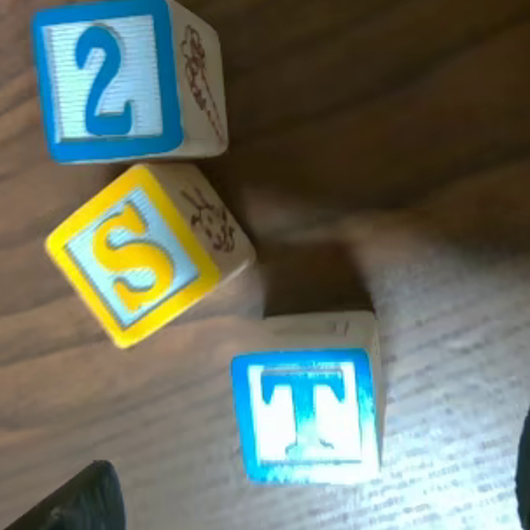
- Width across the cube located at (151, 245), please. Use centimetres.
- About 4.0 cm, judging by the image.
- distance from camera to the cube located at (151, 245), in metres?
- 0.120 m from the camera.
